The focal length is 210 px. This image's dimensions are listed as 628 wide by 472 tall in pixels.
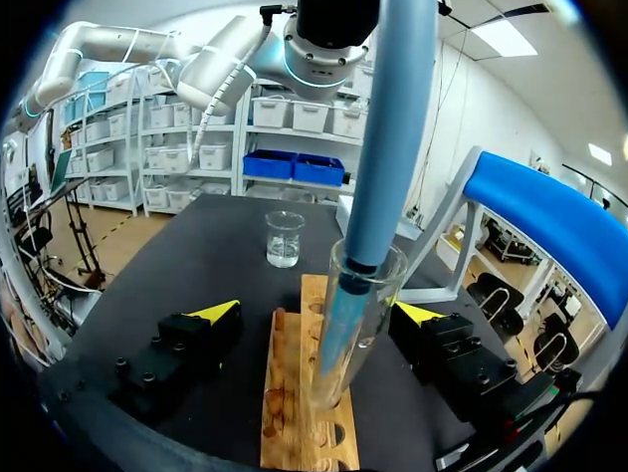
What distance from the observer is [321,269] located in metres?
0.38

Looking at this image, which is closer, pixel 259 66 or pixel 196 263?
pixel 259 66

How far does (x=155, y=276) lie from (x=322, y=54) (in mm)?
402

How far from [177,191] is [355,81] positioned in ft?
6.17

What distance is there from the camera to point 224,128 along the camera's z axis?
1.49 metres

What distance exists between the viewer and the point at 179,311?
0.787 feet

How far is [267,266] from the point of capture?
0.37m

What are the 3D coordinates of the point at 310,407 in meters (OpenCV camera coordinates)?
(-0.003, 0.116, 0.107)

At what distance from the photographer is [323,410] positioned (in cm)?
10.6

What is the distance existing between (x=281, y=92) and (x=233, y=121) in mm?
560

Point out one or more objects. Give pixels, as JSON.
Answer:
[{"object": "test tube", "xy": [372, 297]}]

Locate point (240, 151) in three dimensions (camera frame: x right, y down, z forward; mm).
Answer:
(-626, -707, 1600)

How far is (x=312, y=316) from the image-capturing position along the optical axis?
0.589 feet

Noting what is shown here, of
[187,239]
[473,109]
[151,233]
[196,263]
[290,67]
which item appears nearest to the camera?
[290,67]

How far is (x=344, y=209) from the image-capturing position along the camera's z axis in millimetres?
494

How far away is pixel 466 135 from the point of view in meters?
1.97

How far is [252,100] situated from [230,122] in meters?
0.40

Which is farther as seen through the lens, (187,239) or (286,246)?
(187,239)
